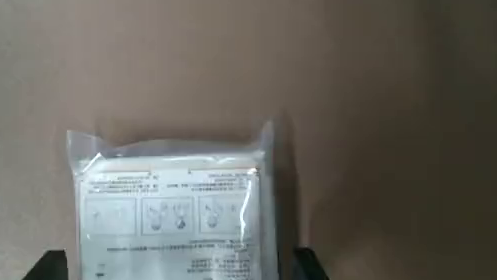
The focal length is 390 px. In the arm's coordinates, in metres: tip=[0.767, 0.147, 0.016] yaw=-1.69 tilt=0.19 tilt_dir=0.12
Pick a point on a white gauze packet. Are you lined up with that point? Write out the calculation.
White gauze packet: pixel (172, 266)
Spot straight below the gripper: (183, 253)
Offset right in the image ≈ -0.002 m
Offset up in the image ≈ 0.000 m
Image right, in the arm's axes = (cos(yaw), sin(yaw)) = (cos(-1.69), sin(-1.69)) = (-0.119, -0.993)
Image up, in the arm's axes = (-sin(yaw), cos(yaw)) = (0.993, -0.119)
Move = offset right × image right + offset up × image up = -0.002 × (-0.119, -0.993) + 0.000 × (0.993, -0.119) = (0.000, 0.002) m
Target = tip + move = (0.767, 0.147) + (0.000, 0.002) = (0.767, 0.149) m
Distance to move = √(0.000² + 0.002²) = 0.002 m
Lined up (within 0.02 m)? 0.002 < 0.02, so yes
